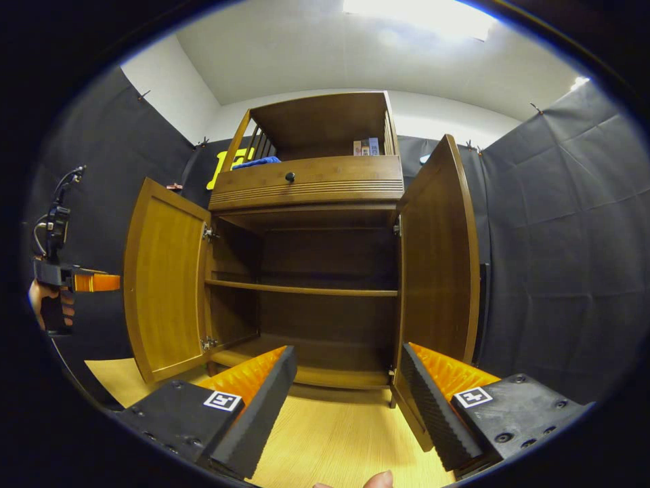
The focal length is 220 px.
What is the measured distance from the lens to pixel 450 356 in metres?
0.186

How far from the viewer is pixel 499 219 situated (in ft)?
2.980

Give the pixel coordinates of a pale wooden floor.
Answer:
(330, 440)

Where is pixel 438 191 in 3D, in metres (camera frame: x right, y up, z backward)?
(0.153, 0.083, -0.259)

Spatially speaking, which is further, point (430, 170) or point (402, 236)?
point (402, 236)

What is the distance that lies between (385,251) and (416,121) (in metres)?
1.436

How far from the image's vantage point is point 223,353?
58.6 centimetres

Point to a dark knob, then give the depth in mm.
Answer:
(290, 177), 549 mm

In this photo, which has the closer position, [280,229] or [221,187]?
[221,187]

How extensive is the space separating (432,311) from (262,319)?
32.84 inches

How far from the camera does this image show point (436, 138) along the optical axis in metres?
1.261

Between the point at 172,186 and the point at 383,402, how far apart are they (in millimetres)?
1479

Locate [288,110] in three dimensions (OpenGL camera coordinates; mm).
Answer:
(-174, 653, -762)

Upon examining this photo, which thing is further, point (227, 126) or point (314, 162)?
point (227, 126)

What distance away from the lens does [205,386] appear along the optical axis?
0.075 meters

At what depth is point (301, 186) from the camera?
55.8 centimetres

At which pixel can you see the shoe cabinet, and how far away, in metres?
(309, 271), 0.878 metres

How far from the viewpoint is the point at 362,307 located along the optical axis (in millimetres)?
864

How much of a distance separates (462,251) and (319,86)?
7.484 feet

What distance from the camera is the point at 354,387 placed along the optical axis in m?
0.466
